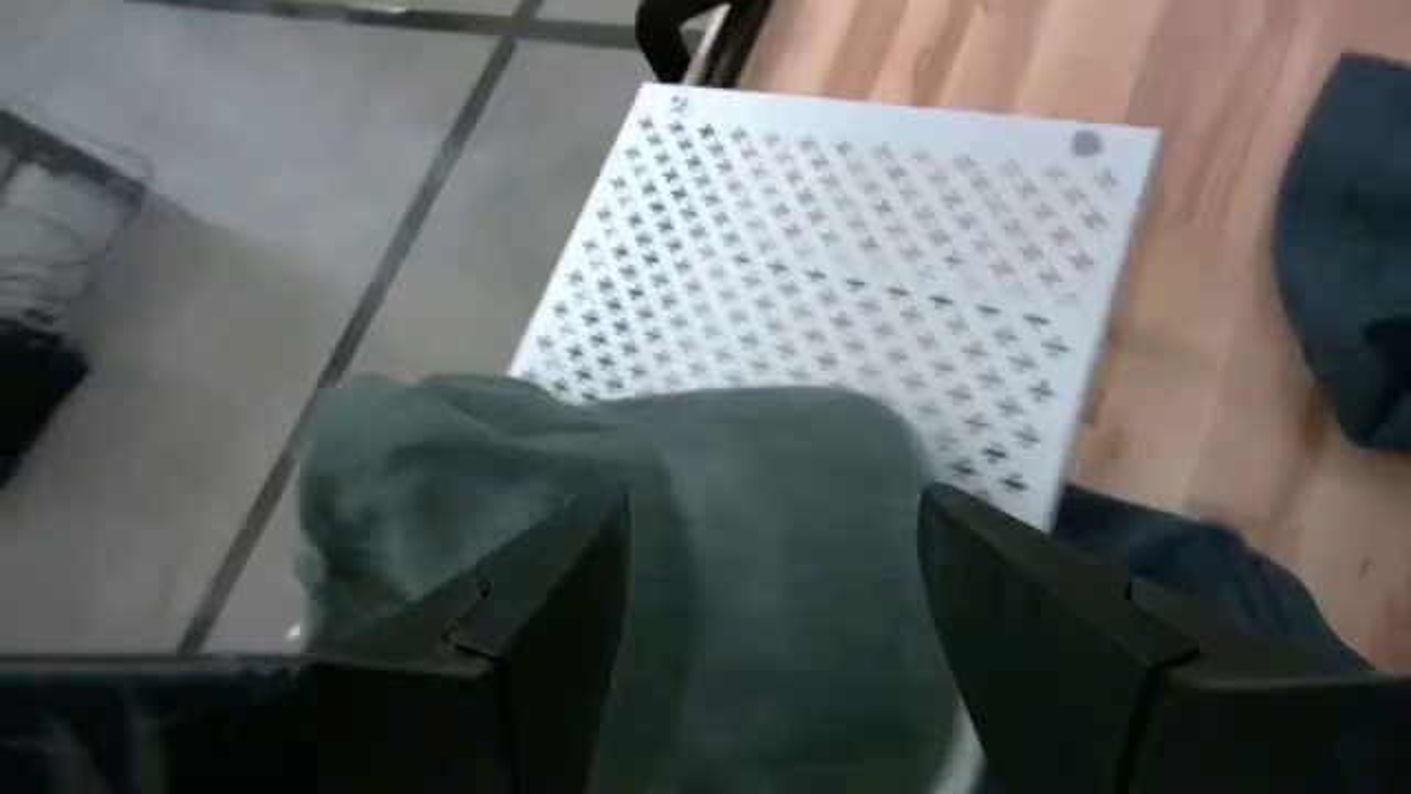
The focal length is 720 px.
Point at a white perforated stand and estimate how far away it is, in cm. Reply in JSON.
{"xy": [869, 250], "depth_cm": 26.6}
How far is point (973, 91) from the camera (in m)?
0.43
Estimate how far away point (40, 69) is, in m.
2.83
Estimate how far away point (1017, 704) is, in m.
0.08
